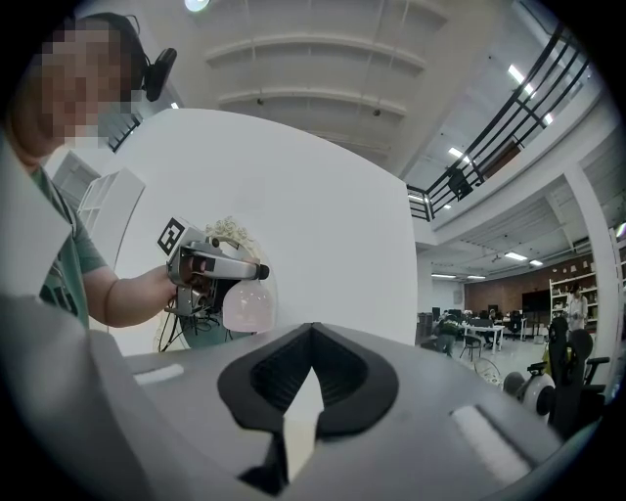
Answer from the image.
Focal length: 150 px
Question: Is the bottle located at [245, 306] or is the point at [363, 247] the farther one from the camera?
Answer: The point at [363, 247]

Question: Say the depth of the point at [422, 263].
Answer: Roughly 375 cm

Question: Is the point at [249, 189] further back in the scene than the point at [414, 144]? Reply YES or NO.
Answer: NO

Question: Which one is closer to the lens, the point at [288, 242] or the point at [424, 290], in this image?
Answer: The point at [288, 242]

Question: distance from camera to the point at [421, 183]?
Answer: Roughly 363 cm

